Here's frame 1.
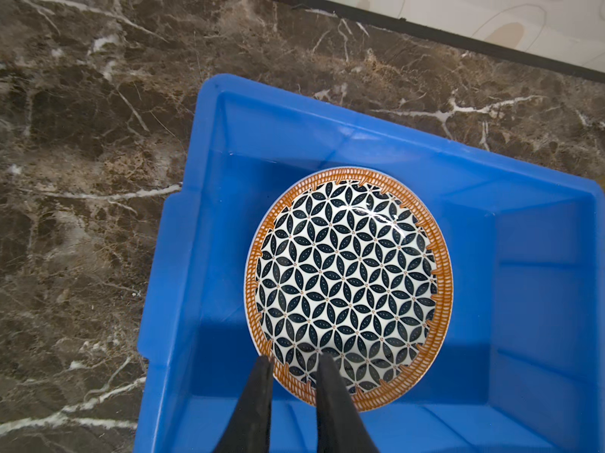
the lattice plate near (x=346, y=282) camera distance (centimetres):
24.8
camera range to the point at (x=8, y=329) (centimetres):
19.7
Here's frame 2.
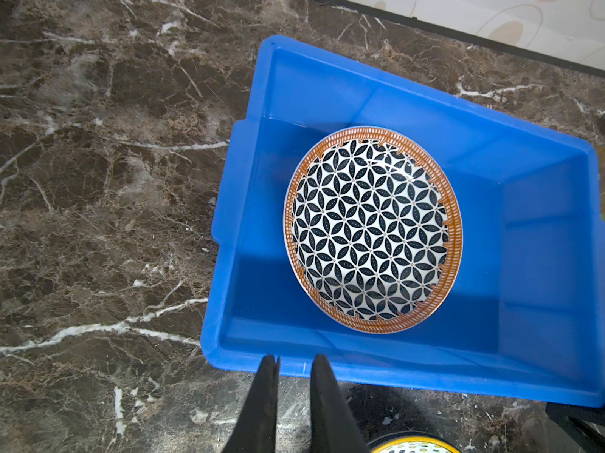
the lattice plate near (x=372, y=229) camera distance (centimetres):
29.7
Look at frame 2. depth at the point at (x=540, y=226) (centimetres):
30.2
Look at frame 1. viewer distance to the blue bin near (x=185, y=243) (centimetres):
14.8
